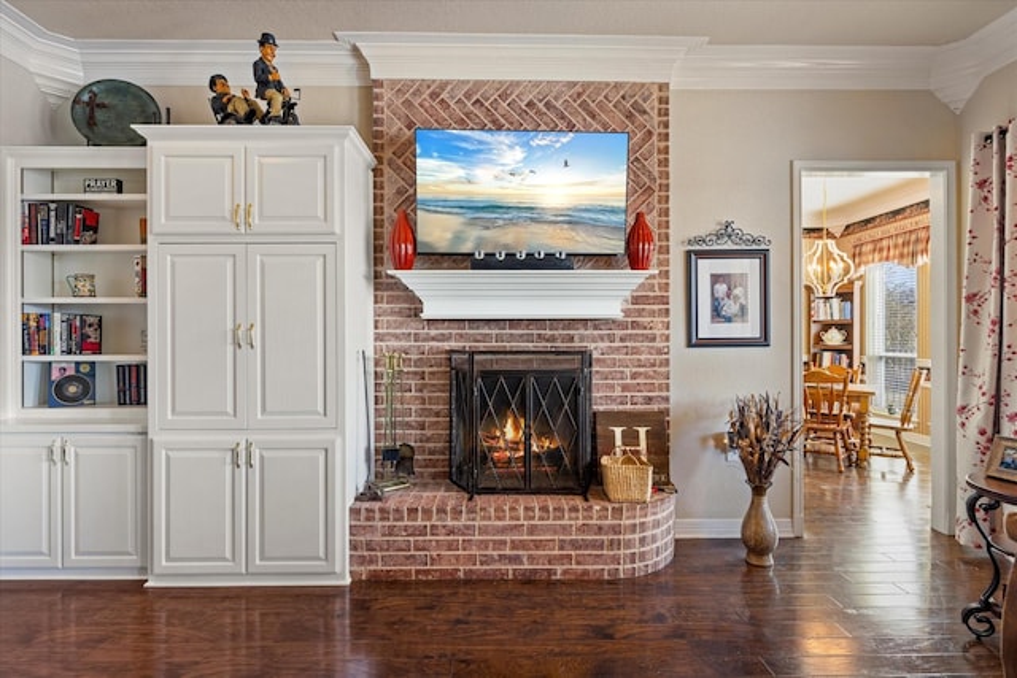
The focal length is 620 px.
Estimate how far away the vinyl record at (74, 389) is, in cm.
333.6
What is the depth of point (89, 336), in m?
3.402
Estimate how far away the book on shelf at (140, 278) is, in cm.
332.6
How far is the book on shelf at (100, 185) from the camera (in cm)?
335.4
